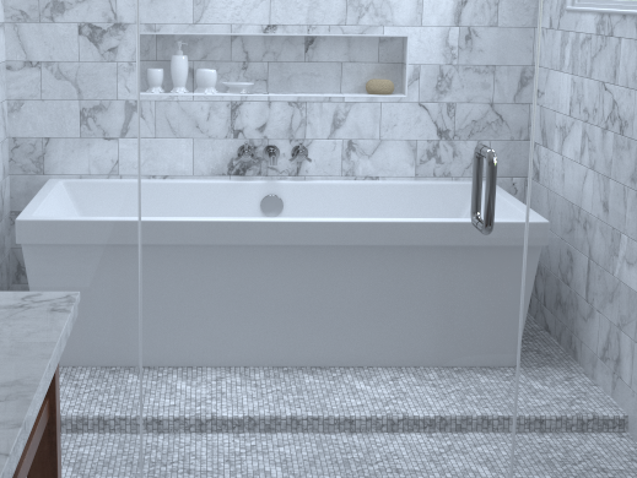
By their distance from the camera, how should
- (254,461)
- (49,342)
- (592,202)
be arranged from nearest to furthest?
(49,342) → (254,461) → (592,202)

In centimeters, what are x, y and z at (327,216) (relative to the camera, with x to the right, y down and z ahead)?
(5, -13, 612)

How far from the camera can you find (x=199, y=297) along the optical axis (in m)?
5.35

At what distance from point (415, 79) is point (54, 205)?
2204 mm

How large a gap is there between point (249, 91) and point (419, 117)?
39.3 inches

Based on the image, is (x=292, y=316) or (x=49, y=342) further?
(x=292, y=316)

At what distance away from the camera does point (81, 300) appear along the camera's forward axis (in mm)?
5417

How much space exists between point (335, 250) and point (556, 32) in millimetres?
2061

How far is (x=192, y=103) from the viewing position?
6252 mm

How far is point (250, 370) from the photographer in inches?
208

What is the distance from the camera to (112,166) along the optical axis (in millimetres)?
6209

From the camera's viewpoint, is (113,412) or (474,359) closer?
(113,412)

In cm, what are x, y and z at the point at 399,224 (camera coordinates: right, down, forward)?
(40, -7, 545)

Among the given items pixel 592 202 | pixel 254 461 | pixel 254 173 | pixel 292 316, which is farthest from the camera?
pixel 254 173

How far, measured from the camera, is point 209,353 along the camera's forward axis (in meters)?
5.33

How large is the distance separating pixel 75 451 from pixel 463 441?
1.74m

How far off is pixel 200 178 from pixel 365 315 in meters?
1.39

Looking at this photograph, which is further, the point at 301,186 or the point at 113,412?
the point at 301,186

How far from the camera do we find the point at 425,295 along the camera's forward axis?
5.46 m

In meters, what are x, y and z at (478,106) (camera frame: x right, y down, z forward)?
(0.93, -0.78, 6.42)

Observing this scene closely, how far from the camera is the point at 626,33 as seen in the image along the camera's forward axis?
5.83 meters

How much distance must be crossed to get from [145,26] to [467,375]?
2.77 metres

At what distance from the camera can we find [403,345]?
542cm
